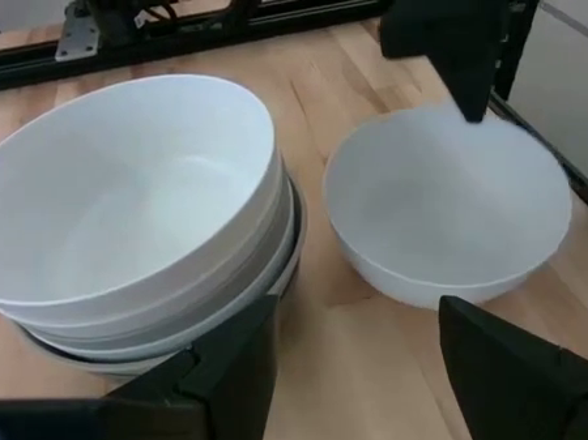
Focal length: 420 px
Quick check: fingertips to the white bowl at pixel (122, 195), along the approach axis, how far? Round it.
7 in
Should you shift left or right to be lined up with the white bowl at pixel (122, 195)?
left
